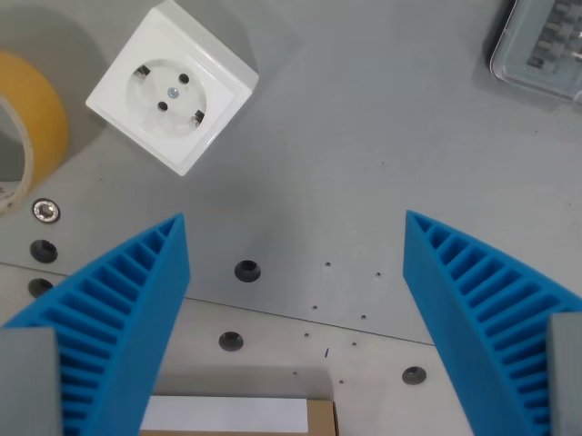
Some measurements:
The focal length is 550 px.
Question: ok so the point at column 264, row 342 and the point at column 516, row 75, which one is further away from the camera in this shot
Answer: The point at column 264, row 342.

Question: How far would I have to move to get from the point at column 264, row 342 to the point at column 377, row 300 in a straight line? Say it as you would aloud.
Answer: Four inches.

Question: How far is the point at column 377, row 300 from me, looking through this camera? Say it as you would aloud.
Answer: Fifteen inches.

